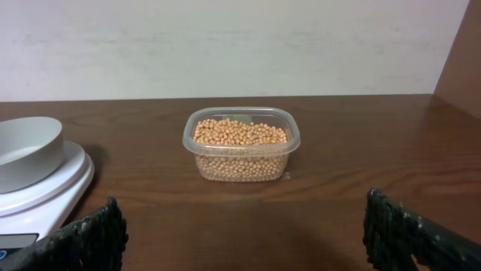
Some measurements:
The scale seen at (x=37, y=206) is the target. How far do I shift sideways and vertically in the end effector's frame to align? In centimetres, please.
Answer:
Left 23.6 cm / down 12.4 cm.
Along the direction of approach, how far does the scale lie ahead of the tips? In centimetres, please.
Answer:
14.9 cm.
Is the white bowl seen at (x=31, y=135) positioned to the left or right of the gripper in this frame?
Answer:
Left.
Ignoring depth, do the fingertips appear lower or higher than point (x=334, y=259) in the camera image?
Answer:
Higher.
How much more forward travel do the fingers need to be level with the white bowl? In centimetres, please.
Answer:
23.9 cm.
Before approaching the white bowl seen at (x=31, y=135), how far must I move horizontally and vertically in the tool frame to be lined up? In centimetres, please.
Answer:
Left 29.8 cm / down 7.4 cm.
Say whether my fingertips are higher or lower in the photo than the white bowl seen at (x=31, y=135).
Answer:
Lower.
